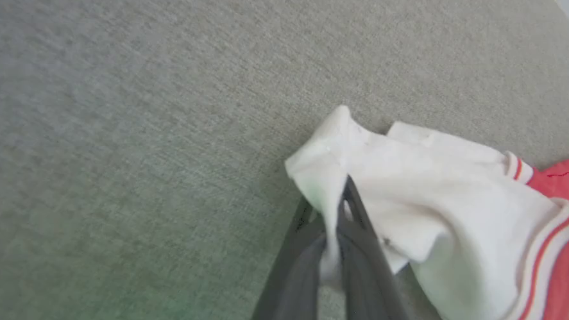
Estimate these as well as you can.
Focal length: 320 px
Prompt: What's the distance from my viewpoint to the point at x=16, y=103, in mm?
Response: ~93 mm

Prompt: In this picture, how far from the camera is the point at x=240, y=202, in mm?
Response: ~112 mm

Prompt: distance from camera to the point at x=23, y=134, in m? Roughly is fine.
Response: ~0.09 m

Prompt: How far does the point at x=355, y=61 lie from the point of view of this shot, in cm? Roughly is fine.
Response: ~14 cm

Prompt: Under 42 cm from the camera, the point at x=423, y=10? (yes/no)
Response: Yes

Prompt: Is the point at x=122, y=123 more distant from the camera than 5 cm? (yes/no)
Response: Yes

